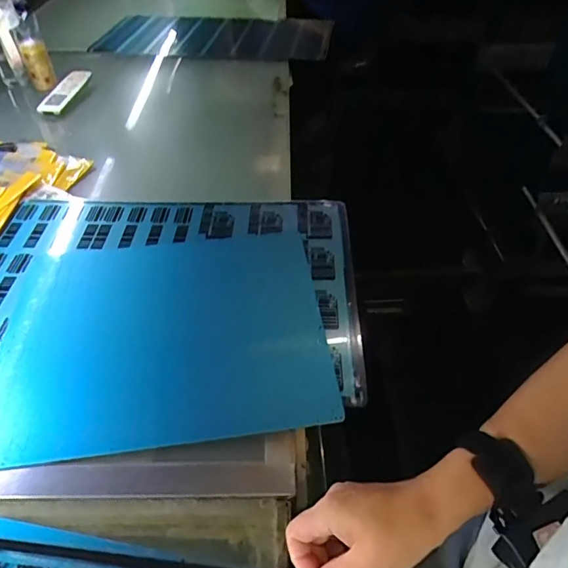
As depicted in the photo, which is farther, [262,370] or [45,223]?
[45,223]

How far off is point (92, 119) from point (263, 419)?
944 millimetres

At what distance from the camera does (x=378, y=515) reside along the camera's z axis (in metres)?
0.35

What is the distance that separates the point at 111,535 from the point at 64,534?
0.126ft

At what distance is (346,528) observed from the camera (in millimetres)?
358

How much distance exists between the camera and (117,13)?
159.5 centimetres

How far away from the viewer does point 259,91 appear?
0.97 metres

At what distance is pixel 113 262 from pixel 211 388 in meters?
0.25

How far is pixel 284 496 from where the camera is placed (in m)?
0.43

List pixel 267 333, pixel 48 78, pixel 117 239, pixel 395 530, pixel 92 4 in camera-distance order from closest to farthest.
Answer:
pixel 395 530 → pixel 267 333 → pixel 117 239 → pixel 48 78 → pixel 92 4

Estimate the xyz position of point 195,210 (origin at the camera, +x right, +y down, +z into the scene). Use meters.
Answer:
(-0.133, -0.110, 0.706)

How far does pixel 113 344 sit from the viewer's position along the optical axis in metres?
0.55

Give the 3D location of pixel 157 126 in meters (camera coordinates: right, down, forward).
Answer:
(-0.320, -0.400, 1.191)

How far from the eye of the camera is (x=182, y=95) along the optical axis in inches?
43.88

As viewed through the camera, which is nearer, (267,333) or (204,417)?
(204,417)

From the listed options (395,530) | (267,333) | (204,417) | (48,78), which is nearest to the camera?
(395,530)

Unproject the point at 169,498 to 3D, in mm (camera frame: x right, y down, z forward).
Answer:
(-103, 194, 424)

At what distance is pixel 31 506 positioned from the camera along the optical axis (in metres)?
0.42

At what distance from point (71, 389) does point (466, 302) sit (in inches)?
44.42

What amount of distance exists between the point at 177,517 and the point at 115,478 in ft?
0.23

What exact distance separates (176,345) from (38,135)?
779 mm

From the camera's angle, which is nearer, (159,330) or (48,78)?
(159,330)

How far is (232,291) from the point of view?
0.58 m
